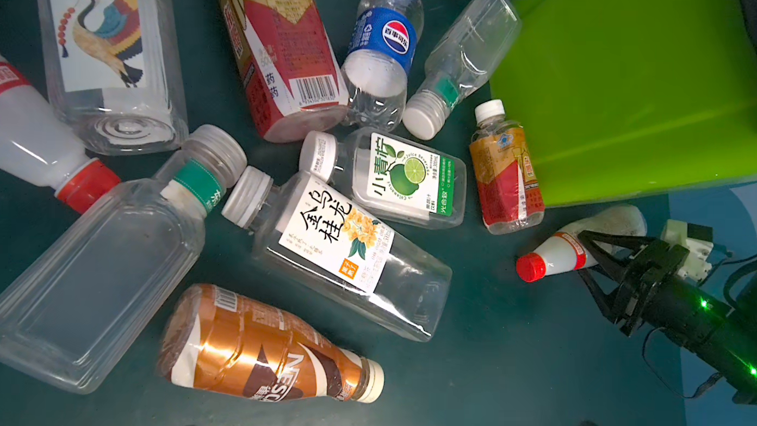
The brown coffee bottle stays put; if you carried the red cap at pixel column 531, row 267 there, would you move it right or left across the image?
left
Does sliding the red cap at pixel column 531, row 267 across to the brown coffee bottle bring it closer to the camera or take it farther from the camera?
closer
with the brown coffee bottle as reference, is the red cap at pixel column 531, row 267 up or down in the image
up
